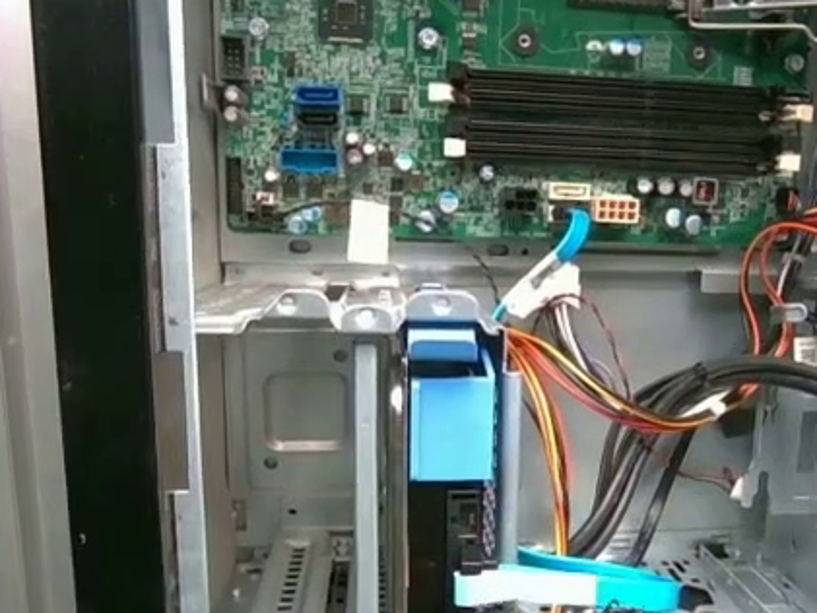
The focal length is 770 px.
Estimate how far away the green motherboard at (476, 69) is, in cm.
32.0
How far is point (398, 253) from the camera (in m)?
0.326
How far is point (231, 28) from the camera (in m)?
0.295
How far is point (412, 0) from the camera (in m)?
0.304
